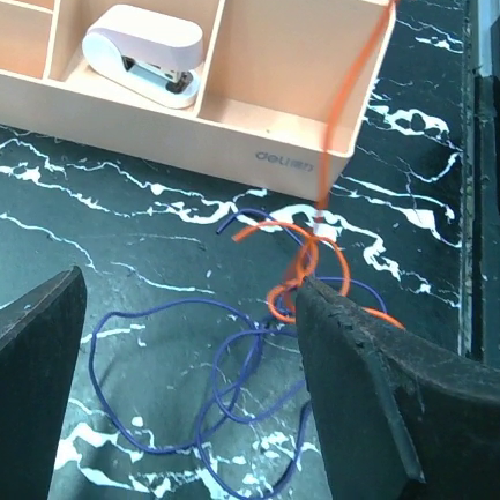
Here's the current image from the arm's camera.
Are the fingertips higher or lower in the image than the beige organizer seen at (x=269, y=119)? lower
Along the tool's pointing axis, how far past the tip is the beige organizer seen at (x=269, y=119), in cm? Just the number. 17.0
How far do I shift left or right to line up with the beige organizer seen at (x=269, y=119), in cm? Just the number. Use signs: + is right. 4.9
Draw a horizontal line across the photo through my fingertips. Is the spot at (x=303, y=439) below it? yes
